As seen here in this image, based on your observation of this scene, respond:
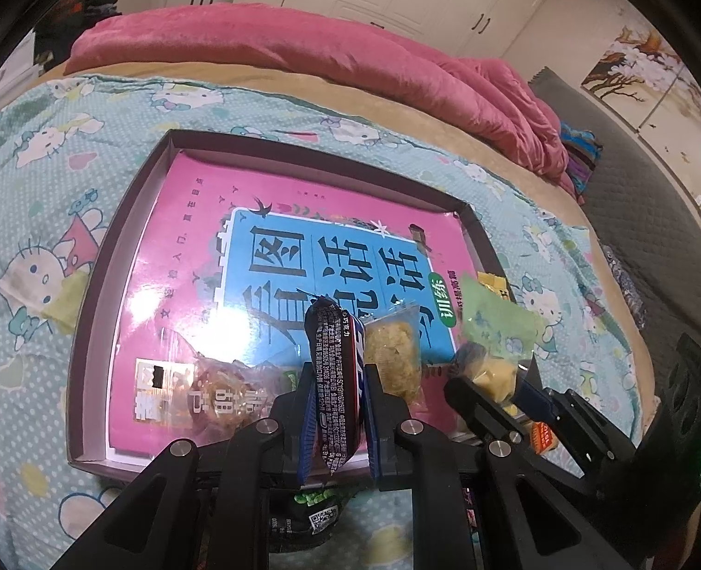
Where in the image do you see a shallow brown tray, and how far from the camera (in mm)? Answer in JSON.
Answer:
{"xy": [132, 198], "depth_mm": 130}

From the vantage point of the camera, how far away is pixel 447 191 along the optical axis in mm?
340

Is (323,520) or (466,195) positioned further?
(466,195)

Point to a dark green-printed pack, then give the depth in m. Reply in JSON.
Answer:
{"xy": [312, 517], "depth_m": 0.086}

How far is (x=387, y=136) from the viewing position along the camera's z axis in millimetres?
355

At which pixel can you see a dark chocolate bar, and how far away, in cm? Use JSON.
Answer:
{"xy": [332, 374], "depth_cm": 10.1}

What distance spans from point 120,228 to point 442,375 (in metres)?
0.23

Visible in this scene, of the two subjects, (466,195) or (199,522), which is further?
(466,195)

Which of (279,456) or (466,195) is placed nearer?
(279,456)

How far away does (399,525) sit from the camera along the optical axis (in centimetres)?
12.3

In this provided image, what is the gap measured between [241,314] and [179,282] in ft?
0.14

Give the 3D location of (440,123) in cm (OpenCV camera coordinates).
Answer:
(20.0, -35.9, 53.7)

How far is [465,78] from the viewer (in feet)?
2.33

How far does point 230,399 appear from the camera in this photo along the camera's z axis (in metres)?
0.10

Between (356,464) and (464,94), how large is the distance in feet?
2.55

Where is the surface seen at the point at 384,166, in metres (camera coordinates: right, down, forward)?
(0.040, -0.140, 0.316)

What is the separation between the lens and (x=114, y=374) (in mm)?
100

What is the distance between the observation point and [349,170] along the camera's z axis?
23.9 cm

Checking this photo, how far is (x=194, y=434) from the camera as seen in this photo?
0.10 metres

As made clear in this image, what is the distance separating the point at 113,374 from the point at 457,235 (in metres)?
0.31

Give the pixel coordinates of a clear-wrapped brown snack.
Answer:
[228, 397]
